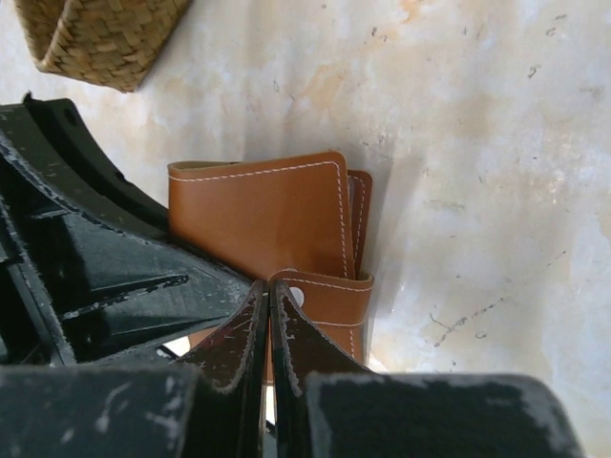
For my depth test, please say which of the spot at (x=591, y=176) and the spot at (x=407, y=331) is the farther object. The spot at (x=407, y=331).
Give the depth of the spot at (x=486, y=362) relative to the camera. About 150mm.
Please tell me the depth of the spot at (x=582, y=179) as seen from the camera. About 126mm.
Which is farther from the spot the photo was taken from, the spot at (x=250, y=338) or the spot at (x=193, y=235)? The spot at (x=193, y=235).
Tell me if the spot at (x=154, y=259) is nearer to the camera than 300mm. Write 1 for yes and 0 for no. 1
